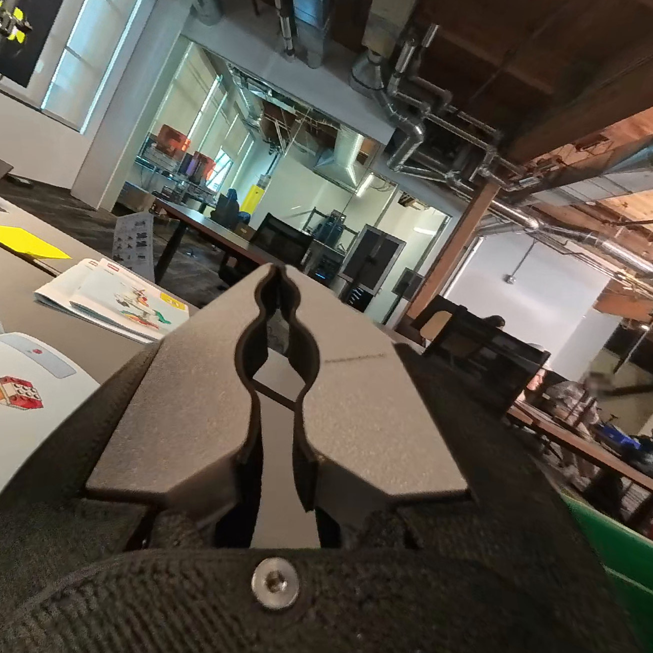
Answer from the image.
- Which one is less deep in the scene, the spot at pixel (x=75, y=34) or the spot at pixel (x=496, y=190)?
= spot at pixel (x=75, y=34)
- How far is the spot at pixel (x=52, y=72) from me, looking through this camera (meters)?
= 3.64
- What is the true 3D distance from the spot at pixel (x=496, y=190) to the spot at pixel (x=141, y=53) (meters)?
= 4.57
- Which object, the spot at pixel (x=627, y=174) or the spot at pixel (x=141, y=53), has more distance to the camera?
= spot at pixel (x=141, y=53)
